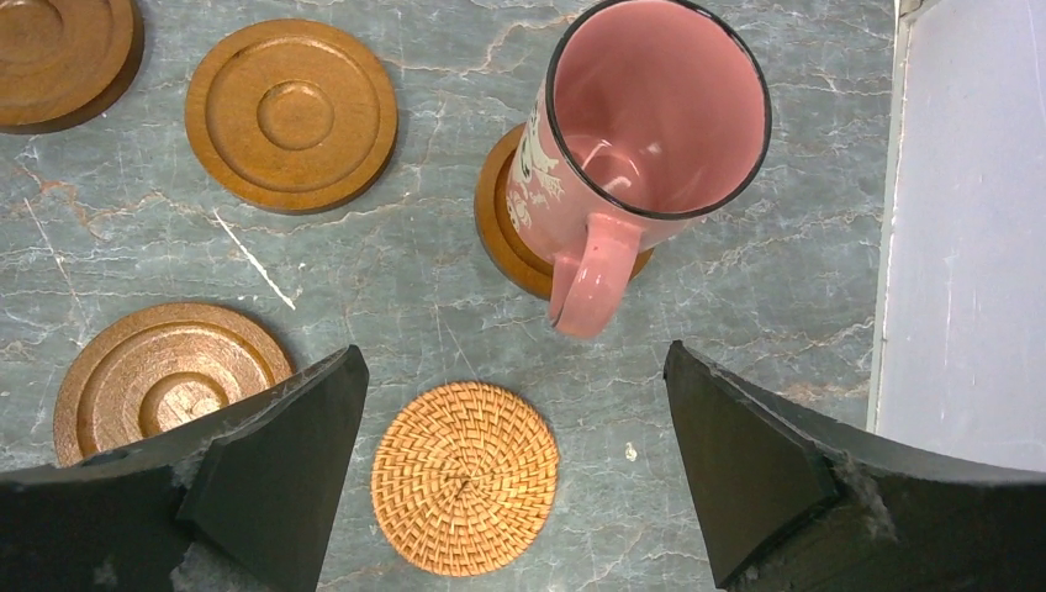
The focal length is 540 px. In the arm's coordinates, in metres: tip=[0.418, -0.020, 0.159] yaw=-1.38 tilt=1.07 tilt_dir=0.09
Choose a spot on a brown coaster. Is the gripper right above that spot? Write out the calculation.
Brown coaster: pixel (500, 228)
Where the gripper would land: (472, 373)
Error right in the picture ≈ 0.013 m
Error up in the picture ≈ 0.079 m
Picture right, in the arm's axes = (cos(yaw), sin(yaw)) = (cos(-1.38), sin(-1.38)) = (0.190, -0.982)
Picture up, in the arm's axes = (-sin(yaw), cos(yaw)) = (0.982, 0.190)
Move = error right × picture right + error up × picture up = 0.013 × (0.190, -0.982) + 0.079 × (0.982, 0.190) = (0.080, 0.002) m
Target = tip + move = (0.418, -0.020) + (0.080, 0.002) = (0.498, -0.018) m
Distance to move = √(0.080² + 0.002²) = 0.080 m
Lined up (within 0.02 m)? 0.080 ≥ 0.02, so no
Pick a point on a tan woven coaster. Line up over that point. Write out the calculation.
Tan woven coaster: pixel (466, 480)
Where the gripper would land: (472, 373)
Error right in the picture ≈ -0.003 m
Error up in the picture ≈ -0.057 m
Picture right, in the arm's axes = (cos(yaw), sin(yaw)) = (cos(-1.38), sin(-1.38)) = (0.190, -0.982)
Picture up, in the arm's axes = (-sin(yaw), cos(yaw)) = (0.982, 0.190)
Move = error right × picture right + error up × picture up = -0.003 × (0.190, -0.982) + (-0.057) × (0.982, 0.190) = (-0.057, -0.008) m
Target = tip + move = (0.418, -0.020) + (-0.057, -0.008) = (0.361, -0.028) m
Distance to move = √((-0.057)² + (-0.008)²) = 0.058 m
Lined up before the move (within 0.02 m)? 0.058 ≥ 0.02, so no
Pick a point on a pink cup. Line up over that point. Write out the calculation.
Pink cup: pixel (654, 111)
Where the gripper would land: (472, 373)
Error right in the picture ≈ 0.082 m
Error up in the picture ≈ 0.125 m
Picture right, in the arm's axes = (cos(yaw), sin(yaw)) = (cos(-1.38), sin(-1.38)) = (0.190, -0.982)
Picture up, in the arm's axes = (-sin(yaw), cos(yaw)) = (0.982, 0.190)
Move = error right × picture right + error up × picture up = 0.082 × (0.190, -0.982) + 0.125 × (0.982, 0.190) = (0.138, -0.057) m
Target = tip + move = (0.418, -0.020) + (0.138, -0.057) = (0.556, -0.077) m
Distance to move = √(0.138² + (-0.057)²) = 0.149 m
Lined up before the move (within 0.02 m)? 0.149 ≥ 0.02, so no
